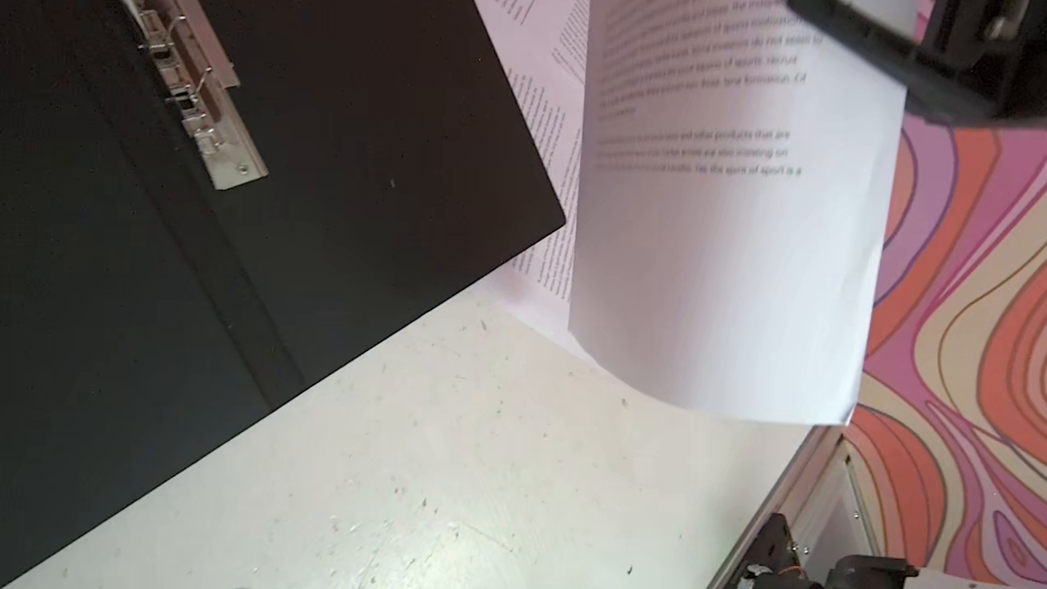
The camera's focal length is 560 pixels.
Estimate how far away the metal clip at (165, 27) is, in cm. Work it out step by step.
Physical size ~ 3.3 cm
Edge pixels: (142, 39), (201, 9)
Size in the image = sqrt((201 - 142)**2 + (39 - 9)**2) = 66 px
Distance from the camera = focal length * physical size / size in the image = 560 * 3.3 / 66 = 28.0 cm
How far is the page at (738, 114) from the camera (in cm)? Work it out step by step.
Physical size ~ 13.1 cm
Edge pixels: (585, 104), (899, 125)
Size in the image = sqrt((899 - 585)**2 + (125 - 104)**2) = 315 px
Distance from the camera = focal length * physical size / size in the image = 560 * 13.1 / 315 = 23.3 cm
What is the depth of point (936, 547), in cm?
71.1
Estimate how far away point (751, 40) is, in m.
0.21
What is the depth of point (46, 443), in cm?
22.5
